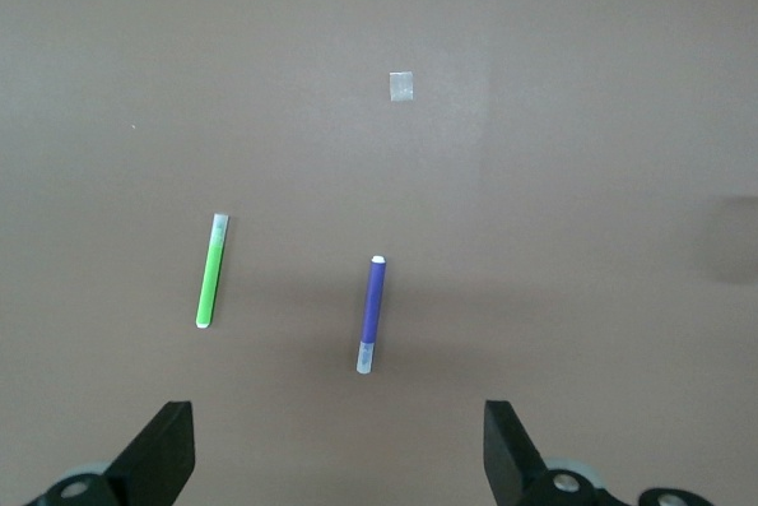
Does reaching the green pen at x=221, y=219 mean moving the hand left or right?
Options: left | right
left
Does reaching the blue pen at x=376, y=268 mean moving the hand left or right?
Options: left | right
right
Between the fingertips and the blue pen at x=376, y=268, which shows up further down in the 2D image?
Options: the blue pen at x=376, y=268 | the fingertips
the fingertips
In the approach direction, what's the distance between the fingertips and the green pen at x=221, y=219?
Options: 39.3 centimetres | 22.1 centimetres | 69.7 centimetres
39.3 centimetres
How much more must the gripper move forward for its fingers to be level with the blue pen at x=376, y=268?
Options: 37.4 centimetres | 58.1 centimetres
37.4 centimetres
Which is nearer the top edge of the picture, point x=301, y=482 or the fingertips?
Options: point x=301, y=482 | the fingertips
the fingertips
